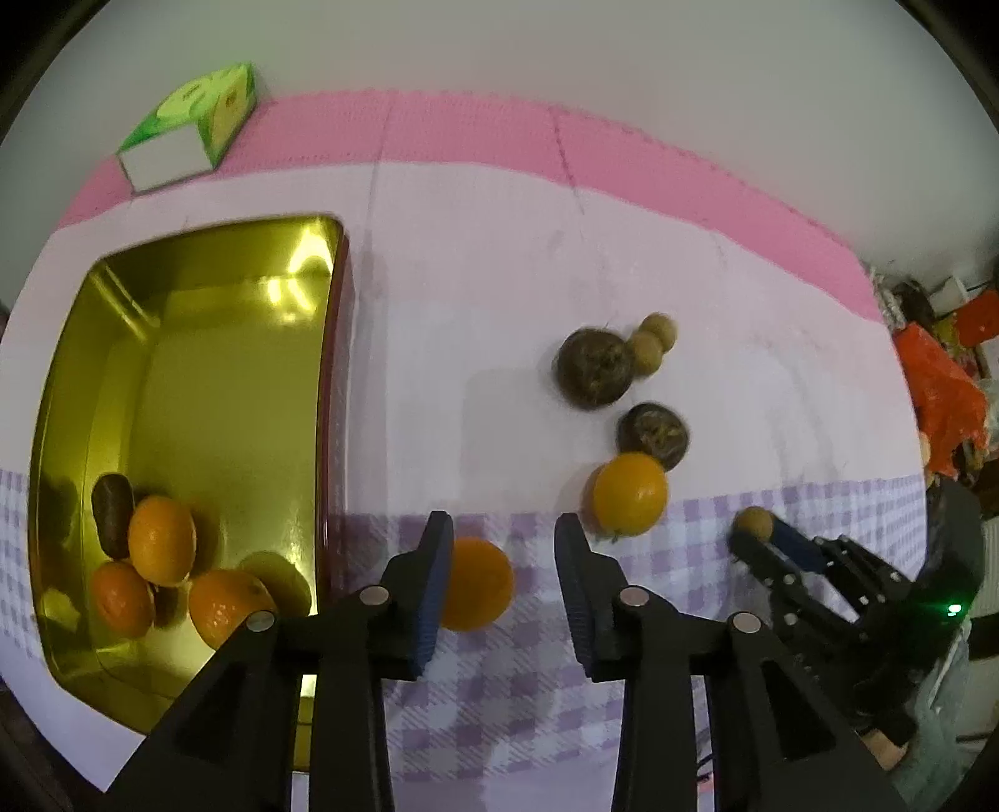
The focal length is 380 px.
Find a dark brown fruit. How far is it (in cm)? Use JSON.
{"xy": [594, 365], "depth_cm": 18.5}
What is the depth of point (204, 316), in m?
0.16
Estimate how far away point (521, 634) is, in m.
0.16
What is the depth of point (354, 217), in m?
0.21
